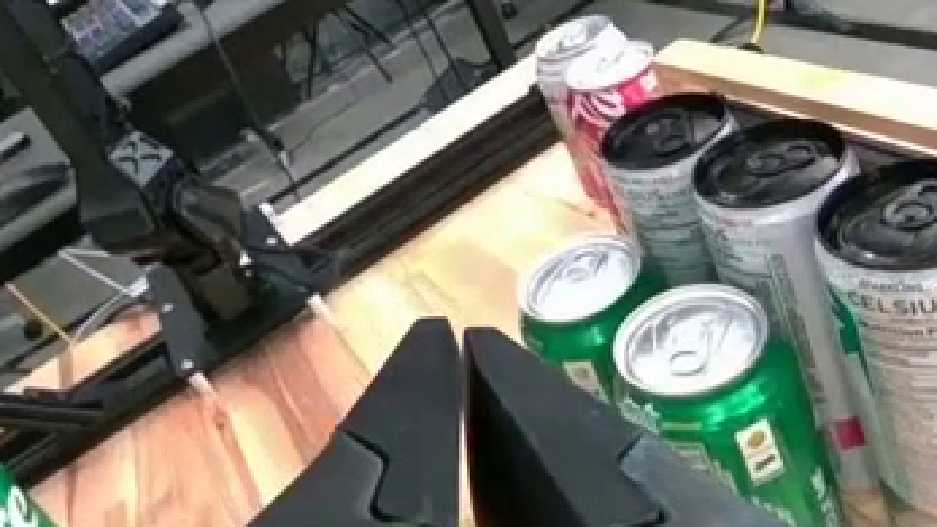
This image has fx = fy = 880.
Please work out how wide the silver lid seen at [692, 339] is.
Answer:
~5.1 cm.
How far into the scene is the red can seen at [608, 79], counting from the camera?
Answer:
~51.1 cm.
